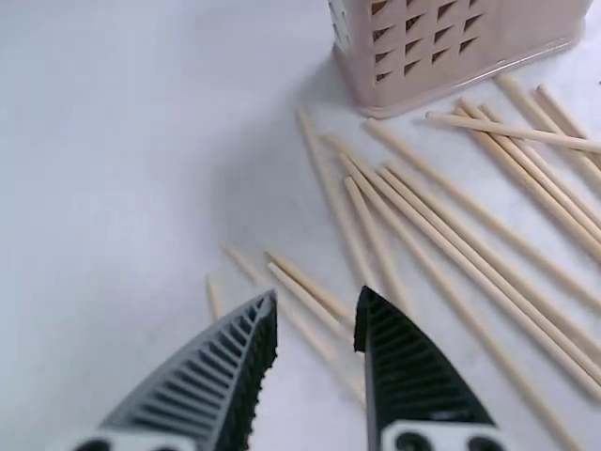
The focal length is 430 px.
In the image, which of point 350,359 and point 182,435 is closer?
point 182,435

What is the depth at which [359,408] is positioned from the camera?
197mm

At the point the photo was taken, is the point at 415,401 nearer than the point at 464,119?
Yes

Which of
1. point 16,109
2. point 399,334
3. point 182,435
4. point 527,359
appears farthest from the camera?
point 16,109

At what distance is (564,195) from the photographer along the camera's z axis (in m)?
0.21

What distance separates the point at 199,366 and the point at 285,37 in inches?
8.53

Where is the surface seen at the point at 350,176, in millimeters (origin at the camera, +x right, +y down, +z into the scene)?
(32, -23, 227)

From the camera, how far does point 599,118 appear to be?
0.21m

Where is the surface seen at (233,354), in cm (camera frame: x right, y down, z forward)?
(-1.4, 3.2, 10.2)

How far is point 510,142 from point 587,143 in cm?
3.5

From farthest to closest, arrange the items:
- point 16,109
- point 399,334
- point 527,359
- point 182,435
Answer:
1. point 16,109
2. point 527,359
3. point 399,334
4. point 182,435

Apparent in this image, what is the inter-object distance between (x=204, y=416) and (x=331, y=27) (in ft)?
0.77

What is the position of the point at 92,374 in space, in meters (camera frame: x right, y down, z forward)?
(-0.104, 0.080, 0.223)

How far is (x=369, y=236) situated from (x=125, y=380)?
0.14 meters

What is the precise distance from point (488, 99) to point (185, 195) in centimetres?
17.3

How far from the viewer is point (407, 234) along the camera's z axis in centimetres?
21.1

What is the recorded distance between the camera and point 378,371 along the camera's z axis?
0.319ft

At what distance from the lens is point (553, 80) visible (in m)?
0.22

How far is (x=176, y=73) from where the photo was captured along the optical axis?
0.871 feet

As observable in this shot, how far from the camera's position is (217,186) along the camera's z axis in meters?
0.24

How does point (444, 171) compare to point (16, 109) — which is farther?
point (16, 109)

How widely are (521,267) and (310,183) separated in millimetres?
111

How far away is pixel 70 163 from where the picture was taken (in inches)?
10.40
